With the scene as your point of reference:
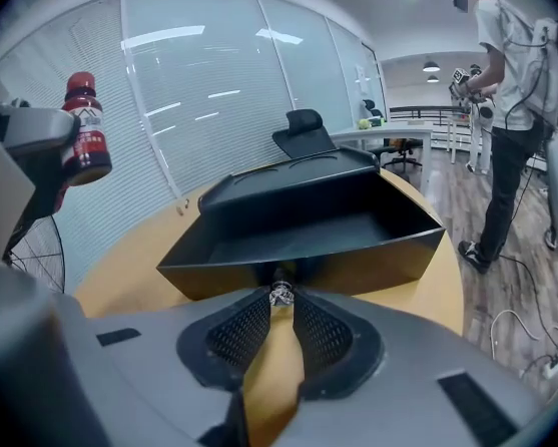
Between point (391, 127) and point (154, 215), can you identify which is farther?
point (391, 127)

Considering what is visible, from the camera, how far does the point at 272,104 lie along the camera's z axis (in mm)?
991

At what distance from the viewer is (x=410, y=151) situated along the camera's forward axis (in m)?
1.677

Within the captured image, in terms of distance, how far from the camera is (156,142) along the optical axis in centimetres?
64.9

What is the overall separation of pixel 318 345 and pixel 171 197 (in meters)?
0.994

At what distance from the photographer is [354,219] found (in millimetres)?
185

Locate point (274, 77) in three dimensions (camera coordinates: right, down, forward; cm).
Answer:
(-3.9, -116.9, 91.6)

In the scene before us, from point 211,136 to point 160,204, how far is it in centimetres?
52.0

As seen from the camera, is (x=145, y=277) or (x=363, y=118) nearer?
(x=145, y=277)

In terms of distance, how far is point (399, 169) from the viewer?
1.822 m

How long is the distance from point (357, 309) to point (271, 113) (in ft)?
4.295

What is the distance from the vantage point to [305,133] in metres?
1.024

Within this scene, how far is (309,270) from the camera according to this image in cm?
10.8

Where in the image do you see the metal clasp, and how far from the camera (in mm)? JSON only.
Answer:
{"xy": [281, 295], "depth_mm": 107}

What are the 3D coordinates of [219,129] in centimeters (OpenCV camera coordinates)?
(-38.6, -59.9, 84.1)

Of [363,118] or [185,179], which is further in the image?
[363,118]

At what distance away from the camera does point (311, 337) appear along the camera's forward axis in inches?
3.35

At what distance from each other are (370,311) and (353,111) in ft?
8.005
